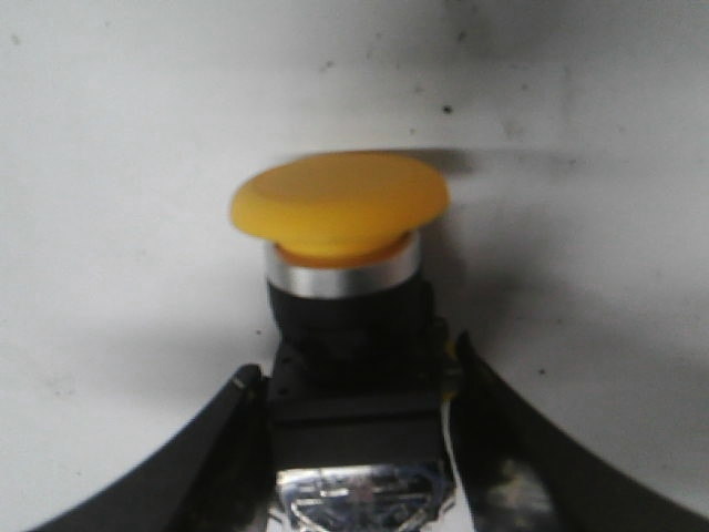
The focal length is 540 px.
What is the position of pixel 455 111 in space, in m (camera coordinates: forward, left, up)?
(0.108, -0.021, 0.028)

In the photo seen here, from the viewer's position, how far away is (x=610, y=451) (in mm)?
131

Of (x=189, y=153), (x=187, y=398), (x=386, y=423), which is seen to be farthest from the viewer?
(x=187, y=398)

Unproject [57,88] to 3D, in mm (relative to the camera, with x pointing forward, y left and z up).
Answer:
(117, 62, 35)

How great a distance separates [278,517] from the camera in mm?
107

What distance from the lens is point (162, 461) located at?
78mm

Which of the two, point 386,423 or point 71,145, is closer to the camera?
point 386,423

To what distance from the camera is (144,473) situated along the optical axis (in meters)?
0.07

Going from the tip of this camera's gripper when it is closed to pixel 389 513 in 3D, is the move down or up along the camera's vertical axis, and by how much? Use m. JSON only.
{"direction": "down", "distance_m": 0.018}

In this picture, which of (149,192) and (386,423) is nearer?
(386,423)

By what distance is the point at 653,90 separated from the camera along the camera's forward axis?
0.335 feet

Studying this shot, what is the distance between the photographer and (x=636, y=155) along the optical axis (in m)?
0.11

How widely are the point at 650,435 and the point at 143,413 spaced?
4.95 inches

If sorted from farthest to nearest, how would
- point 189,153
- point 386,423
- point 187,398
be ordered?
point 187,398 > point 189,153 > point 386,423

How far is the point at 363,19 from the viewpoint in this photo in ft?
0.34

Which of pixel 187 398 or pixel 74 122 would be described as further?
pixel 187 398

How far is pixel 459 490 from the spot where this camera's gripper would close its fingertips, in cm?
4.3

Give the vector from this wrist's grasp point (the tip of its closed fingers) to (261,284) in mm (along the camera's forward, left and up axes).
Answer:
(10, 24, 25)

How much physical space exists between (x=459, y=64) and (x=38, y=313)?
4.57 inches

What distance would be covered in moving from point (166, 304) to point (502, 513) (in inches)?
3.44

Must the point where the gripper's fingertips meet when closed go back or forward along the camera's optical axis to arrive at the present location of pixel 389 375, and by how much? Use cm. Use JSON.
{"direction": "back", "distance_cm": 1.9}

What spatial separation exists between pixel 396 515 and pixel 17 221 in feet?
0.35

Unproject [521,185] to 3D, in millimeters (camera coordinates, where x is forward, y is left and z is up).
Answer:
(111, -35, 14)

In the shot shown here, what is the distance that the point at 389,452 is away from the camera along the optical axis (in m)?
0.10

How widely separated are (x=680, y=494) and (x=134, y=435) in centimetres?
13.9

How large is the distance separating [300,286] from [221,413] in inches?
0.98

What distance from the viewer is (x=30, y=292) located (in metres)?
0.14
